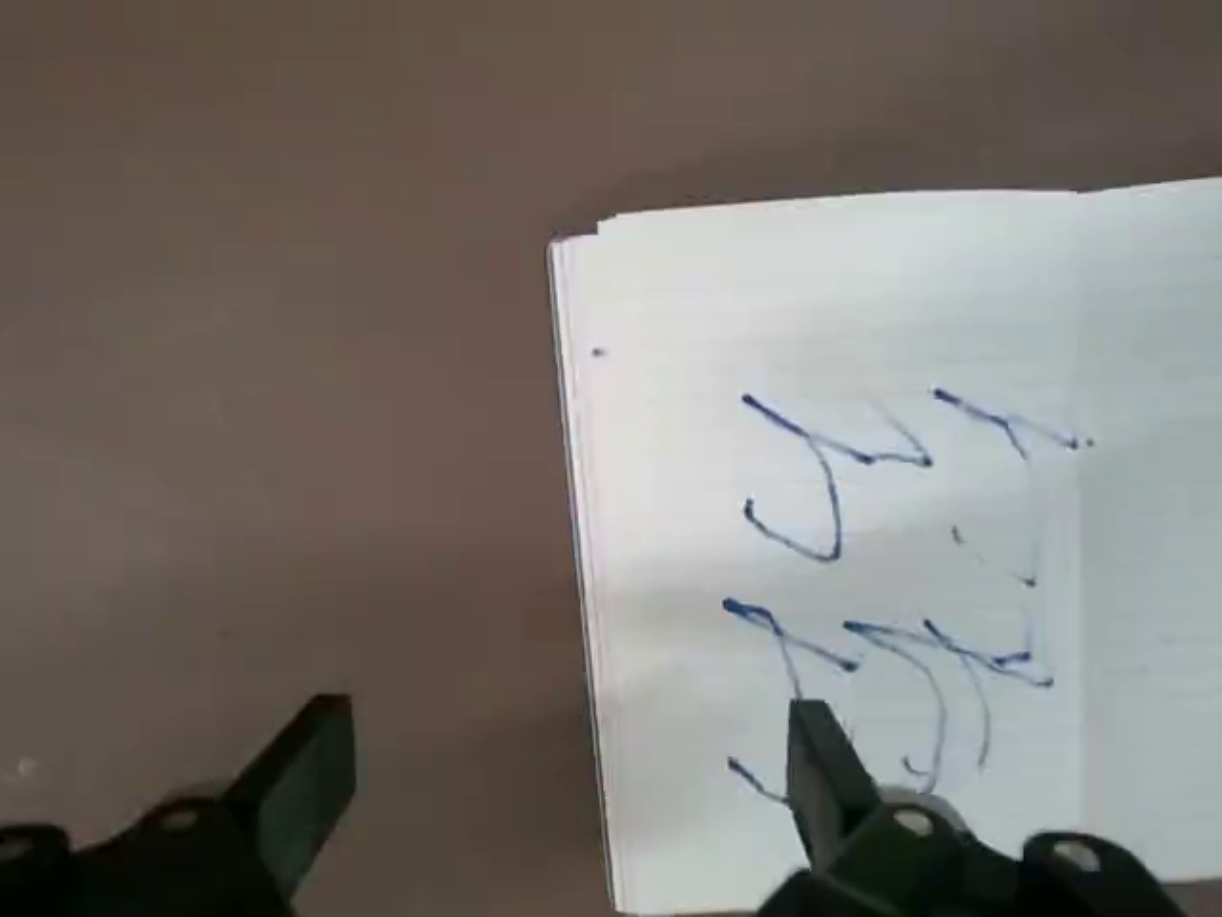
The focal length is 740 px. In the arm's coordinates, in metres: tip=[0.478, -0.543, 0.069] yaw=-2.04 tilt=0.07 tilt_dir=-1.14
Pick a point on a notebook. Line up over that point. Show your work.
Notebook: at (898, 438)
Going straight down, the gripper lands at: (581, 620)
Offset right in the picture ≈ 0.091 m
Offset up in the picture ≈ 0.055 m
Picture right, in the arm's axes = (cos(yaw), sin(yaw)) = (cos(-2.04), sin(-2.04)) = (-0.452, -0.892)
Picture up, in the arm's axes = (-sin(yaw), cos(yaw)) = (0.892, -0.452)
Move = offset right · picture right + offset up · picture up = 0.091 · (-0.452, -0.892) + 0.055 · (0.892, -0.452) = (0.008, -0.106) m
New position = tip + move = (0.478, -0.543) + (0.008, -0.106) = (0.486, -0.649) m
Distance to move = √(0.008² + (-0.106)²) = 0.106 m
Lined up before moving (within 0.02 m)? 0.106 ≥ 0.02, so no
